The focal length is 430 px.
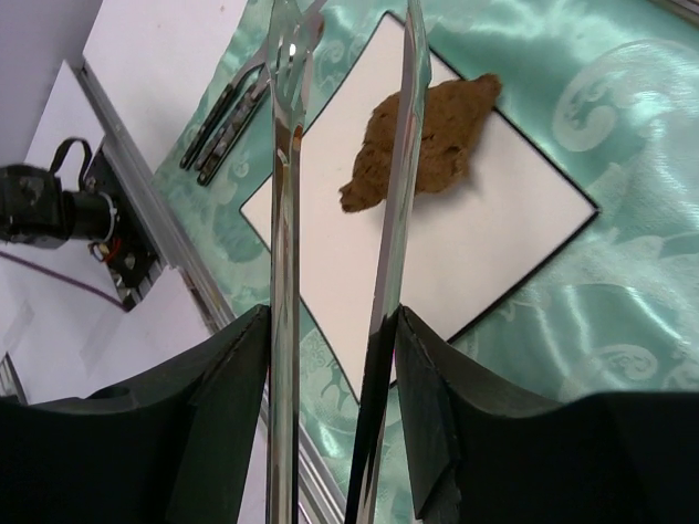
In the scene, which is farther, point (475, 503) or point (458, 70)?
point (458, 70)

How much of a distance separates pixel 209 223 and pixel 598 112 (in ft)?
1.211

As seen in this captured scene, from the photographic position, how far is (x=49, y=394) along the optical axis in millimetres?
697

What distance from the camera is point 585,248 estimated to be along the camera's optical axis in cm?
26.2

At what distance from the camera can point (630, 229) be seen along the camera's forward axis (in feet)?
0.816

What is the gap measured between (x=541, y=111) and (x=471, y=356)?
0.555 feet

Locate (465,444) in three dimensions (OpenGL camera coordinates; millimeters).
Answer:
(15, -24, -57)

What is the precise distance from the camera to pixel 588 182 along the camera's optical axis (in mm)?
261

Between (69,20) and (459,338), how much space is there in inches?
28.80

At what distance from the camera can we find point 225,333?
0.373ft

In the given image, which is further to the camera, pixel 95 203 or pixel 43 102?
pixel 43 102

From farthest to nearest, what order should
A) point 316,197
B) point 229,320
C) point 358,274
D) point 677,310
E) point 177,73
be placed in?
point 177,73
point 229,320
point 316,197
point 358,274
point 677,310

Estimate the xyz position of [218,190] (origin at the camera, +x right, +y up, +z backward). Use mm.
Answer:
(-139, 75, -460)

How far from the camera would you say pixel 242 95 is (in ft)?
1.434

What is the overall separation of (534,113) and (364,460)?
0.245m

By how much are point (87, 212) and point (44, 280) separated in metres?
0.287

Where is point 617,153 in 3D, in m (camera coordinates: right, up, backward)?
(0.158, 0.064, -0.253)

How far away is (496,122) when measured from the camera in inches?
11.23

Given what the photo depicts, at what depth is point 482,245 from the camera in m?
0.289

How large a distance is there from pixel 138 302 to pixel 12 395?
17.72 inches

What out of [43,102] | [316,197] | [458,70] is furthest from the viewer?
[43,102]

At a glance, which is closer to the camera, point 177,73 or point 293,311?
point 293,311

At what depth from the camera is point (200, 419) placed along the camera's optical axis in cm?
7.8
